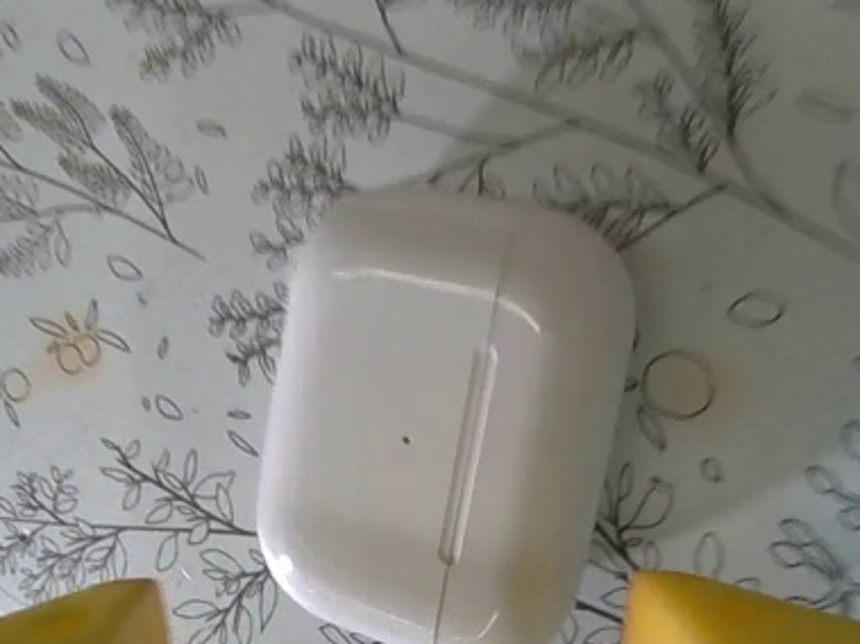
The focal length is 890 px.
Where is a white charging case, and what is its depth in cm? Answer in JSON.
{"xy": [448, 422], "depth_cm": 10.4}
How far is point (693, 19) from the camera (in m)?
0.11
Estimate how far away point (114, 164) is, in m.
0.14
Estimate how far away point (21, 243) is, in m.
0.15
